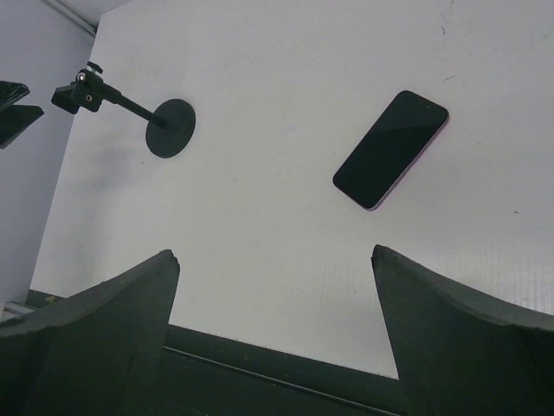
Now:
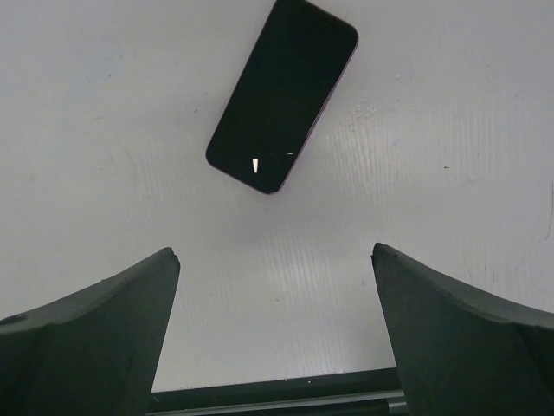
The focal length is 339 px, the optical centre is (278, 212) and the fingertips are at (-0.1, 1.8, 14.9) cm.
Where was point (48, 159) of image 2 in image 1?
[246, 171]
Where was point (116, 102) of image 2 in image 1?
[292, 144]
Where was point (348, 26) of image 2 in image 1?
[442, 108]
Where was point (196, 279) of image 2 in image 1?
[303, 262]
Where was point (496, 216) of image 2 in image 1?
out of view
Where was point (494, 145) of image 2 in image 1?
out of view
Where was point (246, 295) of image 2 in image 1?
[333, 282]
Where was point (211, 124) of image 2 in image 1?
[341, 161]
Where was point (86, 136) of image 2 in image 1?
[269, 161]
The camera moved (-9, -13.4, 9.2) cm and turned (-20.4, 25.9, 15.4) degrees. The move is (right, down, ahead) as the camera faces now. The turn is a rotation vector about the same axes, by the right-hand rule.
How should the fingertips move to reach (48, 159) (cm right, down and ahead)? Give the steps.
Same point in image 1: (246, 171)
Lens distortion: small
With the camera's turn undone = (246, 171) rotated by (20.4, -25.9, -15.4) degrees = (22, 54)
Disparity in y = 54 - 159 = -105 px
Pixels from centre = 54 - 212 = -158 px
Depth = (focal length * move down - pixels from centre * move ahead) / disparity = (339 * (-13.4) - (-158) * 9.2) / (-105) = (-4542.6 - (-1453.6)) / (-105) = -3089 / (-105) = 29.4 cm
Right of the camera: about -20.2 cm
Down from the camera: about -4.7 cm
From the fingertips = (right, down, depth) - fingertips = (-20.2, -4.7, 29.4) - (-0.1, 1.8, 14.9) = (-20.1, -6.5, 14.5) cm
If I closed now, would that point be between the fingertips? no
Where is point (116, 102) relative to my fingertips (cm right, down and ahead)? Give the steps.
Same point in image 1: (292, 144)
Lens distortion: small
With the camera's turn undone = (292, 144) rotated by (20.4, -25.9, -15.4) degrees = (74, 7)
Disparity in y = 7 - 102 = -95 px
Pixels from centre = 7 - 212 = -205 px
Depth = (focal length * move down - pixels from centre * move ahead) / disparity = (339 * (-13.4) - (-205) * 9.2) / (-95) = (-4542.6 - (-1886)) / (-95) = -2656.6 / (-95) = 28.0 cm
Right of the camera = (x - centre x) * depth / focal length = (116 - 278) * 28.0 / 339 = -13.4 cm
Down from the camera = (y - centre y) * depth / focal length = (102 - 212) * 28.0 / 339 = -9.1 cm
From the fingertips = (right, down, depth) - fingertips = (-13.4, -9.1, 28.0) - (-0.1, 1.8, 14.9) = (-13.3, -10.9, 13.1) cm
If I closed now, would that point be between the fingertips? no
